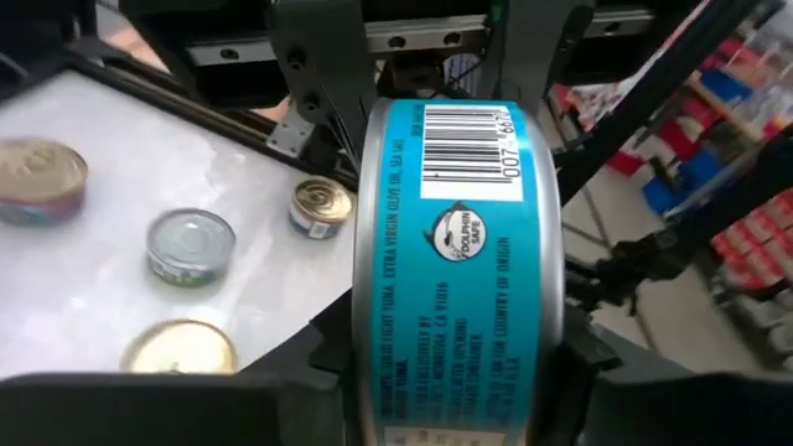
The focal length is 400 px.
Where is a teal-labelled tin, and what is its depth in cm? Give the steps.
Location: (459, 289)
Endpoints: (354, 273), (563, 273)
Apparent size = 563 - 354 = 209 px
True size ≈ 3.5 cm
Depth = focal length · true size / apparent size = 400 · 3.5 / 209 = 6.7 cm
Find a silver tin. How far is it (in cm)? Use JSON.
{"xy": [549, 208], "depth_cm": 6.8}
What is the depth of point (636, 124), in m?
0.535
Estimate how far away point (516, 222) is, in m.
0.067
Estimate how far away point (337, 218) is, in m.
0.547
